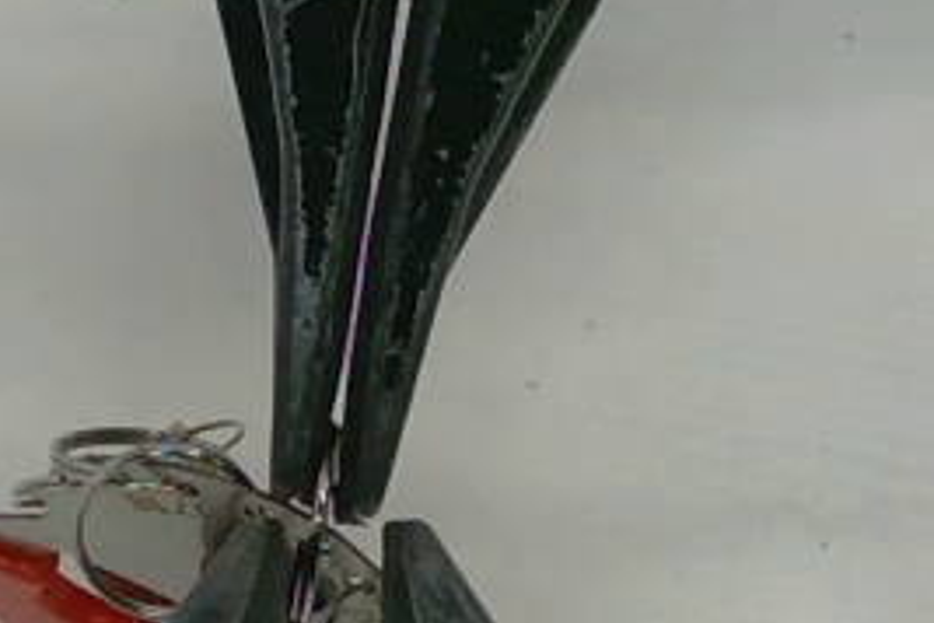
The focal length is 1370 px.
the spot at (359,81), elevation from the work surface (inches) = 7.2
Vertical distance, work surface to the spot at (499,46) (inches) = 7.2
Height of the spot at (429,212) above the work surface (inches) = 6.7
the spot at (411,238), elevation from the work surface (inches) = 6.6
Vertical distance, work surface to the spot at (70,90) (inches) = 0.0
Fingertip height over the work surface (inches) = 5.6
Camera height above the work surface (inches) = 11.1
